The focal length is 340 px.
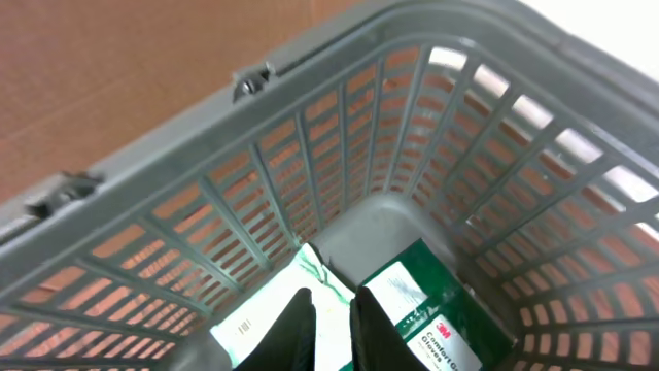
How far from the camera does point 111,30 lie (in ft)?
0.72

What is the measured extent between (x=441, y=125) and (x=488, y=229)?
0.11 m

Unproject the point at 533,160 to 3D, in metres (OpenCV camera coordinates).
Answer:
(0.147, -0.019, 0.241)

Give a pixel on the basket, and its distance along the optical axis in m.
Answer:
[308,155], 0.250 m

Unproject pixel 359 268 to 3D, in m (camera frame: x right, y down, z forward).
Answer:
(0.032, 0.093, 0.376)

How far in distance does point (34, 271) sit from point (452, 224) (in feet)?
1.12

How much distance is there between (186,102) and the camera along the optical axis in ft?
0.99

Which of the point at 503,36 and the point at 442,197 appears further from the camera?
the point at 442,197

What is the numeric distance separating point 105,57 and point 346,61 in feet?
0.55

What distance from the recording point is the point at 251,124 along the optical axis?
189 mm

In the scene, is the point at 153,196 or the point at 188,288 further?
the point at 188,288

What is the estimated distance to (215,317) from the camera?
0.34 meters

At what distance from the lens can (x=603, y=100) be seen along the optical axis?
0.614 feet

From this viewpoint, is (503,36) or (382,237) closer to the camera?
(503,36)

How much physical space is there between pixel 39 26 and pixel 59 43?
1.3 cm

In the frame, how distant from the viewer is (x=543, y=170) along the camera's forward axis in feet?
0.79

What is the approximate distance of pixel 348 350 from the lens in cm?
33.3

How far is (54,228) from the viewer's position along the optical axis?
0.15 m
